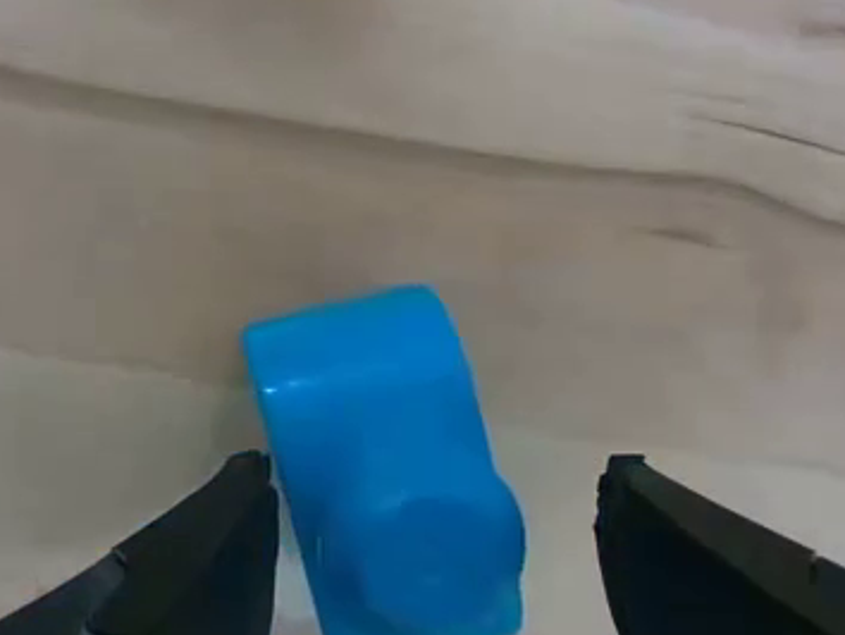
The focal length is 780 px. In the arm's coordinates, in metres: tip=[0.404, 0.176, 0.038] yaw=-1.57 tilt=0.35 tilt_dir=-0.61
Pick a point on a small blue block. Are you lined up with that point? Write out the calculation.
Small blue block: at (387, 490)
Going straight down, the gripper lands at: (441, 488)
Error right in the image ≈ -0.007 m
Error up in the image ≈ 0.000 m
Image right, in the arm's axes = (cos(yaw), sin(yaw)) = (cos(-1.57), sin(-1.57)) = (0.001, -1.000)
Image up, in the arm's axes = (-sin(yaw), cos(yaw)) = (1.000, 0.001)
Move = error right * image right + error up * image up = -0.007 * (0.001, -1.000) + 0.000 * (1.000, 0.001) = (0.000, 0.007) m
Target = tip + move = (0.404, 0.176) + (0.000, 0.007) = (0.404, 0.183) m
Distance to move = sqrt(0.000^2 + 0.007^2) = 0.007 m
Lined up (within 0.02 m)? 0.007 < 0.02, so yes
